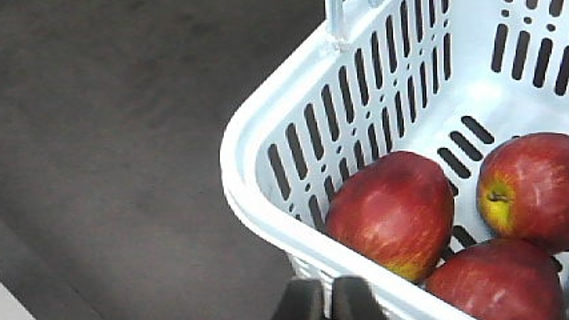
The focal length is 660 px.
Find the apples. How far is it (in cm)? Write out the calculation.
Location: (392, 212)
Endpoints: (348, 180), (449, 237)
Size in the image = √((449 − 348)² + (237 − 180)²) = 116 px
True size ≈ 6.7 cm
Depth = focal length × true size ÷ size in the image = 660 × 6.7 ÷ 116 = 38.1 cm
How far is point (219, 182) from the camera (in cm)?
49.1
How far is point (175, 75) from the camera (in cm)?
56.8
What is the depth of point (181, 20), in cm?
61.4
